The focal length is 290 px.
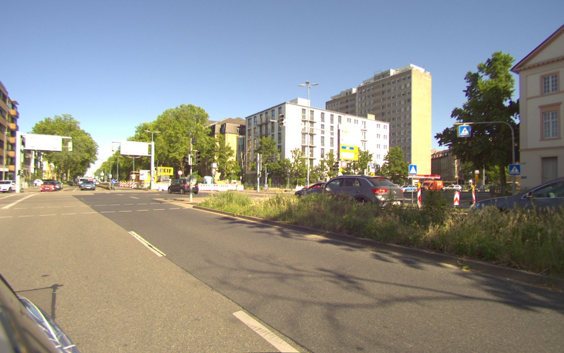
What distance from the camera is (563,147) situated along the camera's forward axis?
25.9 meters

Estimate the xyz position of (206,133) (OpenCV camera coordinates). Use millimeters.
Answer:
(-18574, -10549, 76354)

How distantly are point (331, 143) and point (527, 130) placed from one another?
144ft

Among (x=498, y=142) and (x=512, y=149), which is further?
(x=498, y=142)

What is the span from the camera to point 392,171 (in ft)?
238

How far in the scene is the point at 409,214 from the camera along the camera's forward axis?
7.05 meters

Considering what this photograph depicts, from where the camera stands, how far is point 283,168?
61918 mm

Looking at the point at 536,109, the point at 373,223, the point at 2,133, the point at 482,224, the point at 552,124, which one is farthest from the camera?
the point at 2,133

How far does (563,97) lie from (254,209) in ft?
103

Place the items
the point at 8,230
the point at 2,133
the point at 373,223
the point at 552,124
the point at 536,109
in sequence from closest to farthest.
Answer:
the point at 373,223 → the point at 8,230 → the point at 536,109 → the point at 552,124 → the point at 2,133

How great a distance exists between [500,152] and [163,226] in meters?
33.0

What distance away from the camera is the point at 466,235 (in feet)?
17.6

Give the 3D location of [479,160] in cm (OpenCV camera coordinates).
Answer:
(2392, -176, 3465)

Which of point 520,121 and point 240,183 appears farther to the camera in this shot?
point 240,183

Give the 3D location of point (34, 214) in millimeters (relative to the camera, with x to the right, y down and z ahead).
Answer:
(-10698, 1667, 12888)

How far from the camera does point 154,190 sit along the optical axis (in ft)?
146

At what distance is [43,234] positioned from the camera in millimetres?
8046

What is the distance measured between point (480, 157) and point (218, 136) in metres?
50.6

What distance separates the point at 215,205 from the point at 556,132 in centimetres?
3139

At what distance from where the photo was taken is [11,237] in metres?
7.71

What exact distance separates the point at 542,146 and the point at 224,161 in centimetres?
5375

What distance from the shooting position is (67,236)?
7808 millimetres

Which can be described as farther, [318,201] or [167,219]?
[167,219]
